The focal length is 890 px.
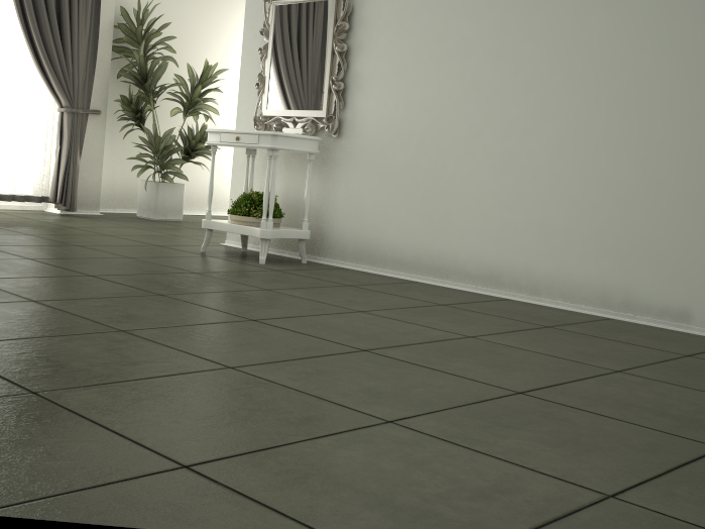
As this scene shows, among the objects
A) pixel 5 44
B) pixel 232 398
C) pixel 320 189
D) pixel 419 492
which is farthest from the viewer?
pixel 5 44

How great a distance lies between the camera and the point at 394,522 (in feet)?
5.22

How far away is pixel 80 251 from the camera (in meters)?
5.21

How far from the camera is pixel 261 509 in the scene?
159cm

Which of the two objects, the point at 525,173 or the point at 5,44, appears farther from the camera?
the point at 5,44

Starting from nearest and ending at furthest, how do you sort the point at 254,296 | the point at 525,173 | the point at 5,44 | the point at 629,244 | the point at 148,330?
the point at 148,330 → the point at 254,296 → the point at 629,244 → the point at 525,173 → the point at 5,44

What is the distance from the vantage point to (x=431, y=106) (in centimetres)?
515

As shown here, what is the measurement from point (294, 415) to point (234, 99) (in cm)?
791

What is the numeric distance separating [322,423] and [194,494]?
0.56m

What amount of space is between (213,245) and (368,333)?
3103 millimetres

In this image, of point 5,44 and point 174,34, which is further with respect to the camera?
point 174,34

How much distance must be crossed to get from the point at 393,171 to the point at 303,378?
9.61 ft

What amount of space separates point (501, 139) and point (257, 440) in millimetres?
3206

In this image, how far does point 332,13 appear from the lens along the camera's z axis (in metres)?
5.58

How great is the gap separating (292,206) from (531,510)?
4.39 metres

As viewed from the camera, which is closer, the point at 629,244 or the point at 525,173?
the point at 629,244

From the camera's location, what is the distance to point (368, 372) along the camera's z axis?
9.00ft

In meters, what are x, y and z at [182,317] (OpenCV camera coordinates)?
(-0.64, 0.20, 3.38)

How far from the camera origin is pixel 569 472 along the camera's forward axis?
76.9 inches

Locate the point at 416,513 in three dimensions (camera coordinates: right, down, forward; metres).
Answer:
(0.11, 0.45, 1.64)

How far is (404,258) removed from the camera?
5307 millimetres

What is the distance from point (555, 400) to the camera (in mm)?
2597

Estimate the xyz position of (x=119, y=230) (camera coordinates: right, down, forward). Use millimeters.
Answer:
(-1795, -260, 6833)
